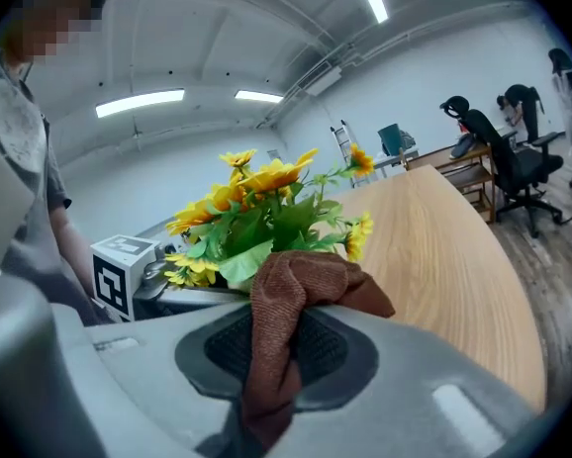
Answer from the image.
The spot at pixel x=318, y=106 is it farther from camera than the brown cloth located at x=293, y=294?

yes

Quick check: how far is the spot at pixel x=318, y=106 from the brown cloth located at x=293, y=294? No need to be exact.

4.4 m

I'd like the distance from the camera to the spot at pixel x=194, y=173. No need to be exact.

2.7 m

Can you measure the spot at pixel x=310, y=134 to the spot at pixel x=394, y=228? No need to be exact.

4.3 m

